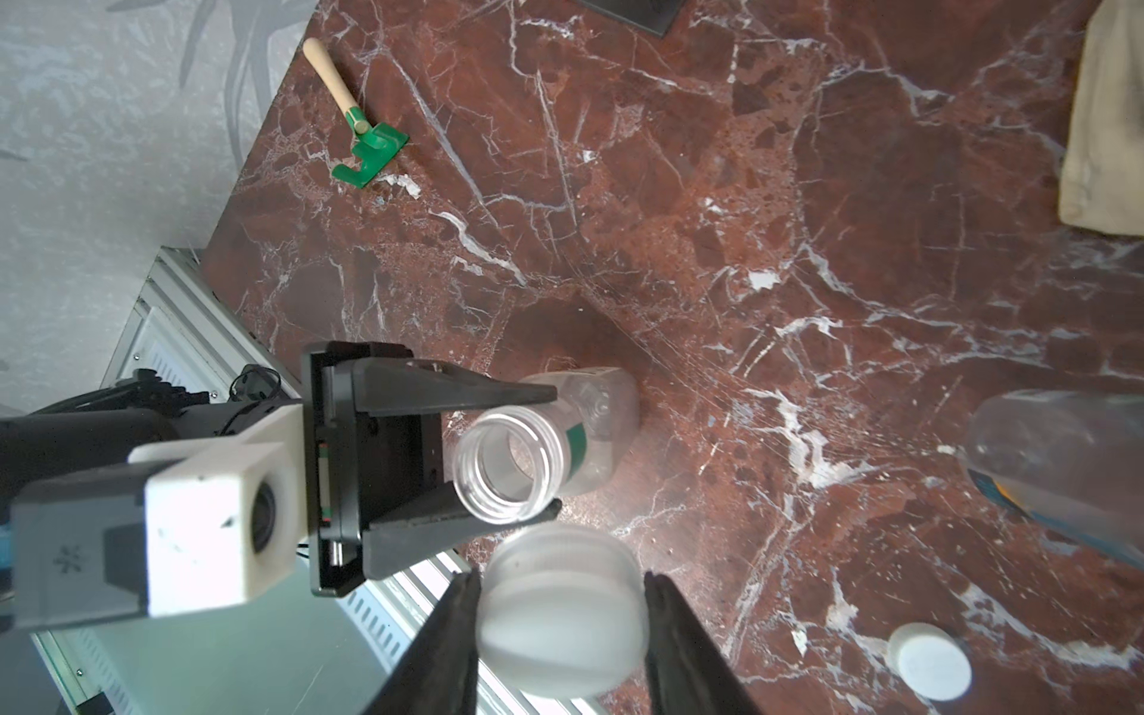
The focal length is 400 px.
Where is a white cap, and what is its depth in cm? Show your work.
Position in the image: (927, 659)
Edges: (905, 683), (953, 640)
Apparent span = √((953 - 905)² + (683 - 640)²) = 64 px
Physical span ≈ 4.0 cm
Distance from the camera = focal length × physical span / apparent span = 400 × 4.0 / 64 = 25.0 cm
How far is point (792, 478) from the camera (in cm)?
29.6
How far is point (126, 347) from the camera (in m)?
0.541
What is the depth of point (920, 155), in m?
0.275
